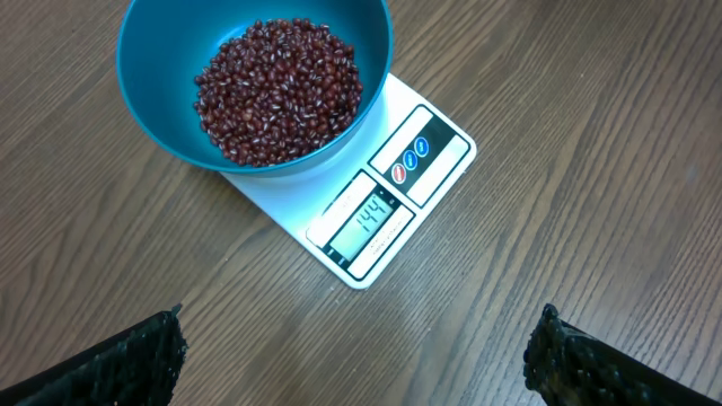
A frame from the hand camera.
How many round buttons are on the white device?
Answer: There are three round buttons.
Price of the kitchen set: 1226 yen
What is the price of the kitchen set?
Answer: 1226 yen
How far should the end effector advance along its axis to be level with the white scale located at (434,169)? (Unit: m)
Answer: It's 0.20 m.
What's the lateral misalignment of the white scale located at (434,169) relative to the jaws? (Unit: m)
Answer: 0.06 m to the right to line up with the white scale located at (434,169).
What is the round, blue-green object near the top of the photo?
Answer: A bowl
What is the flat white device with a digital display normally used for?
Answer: It is normally used for weighing things, such as ingredients.
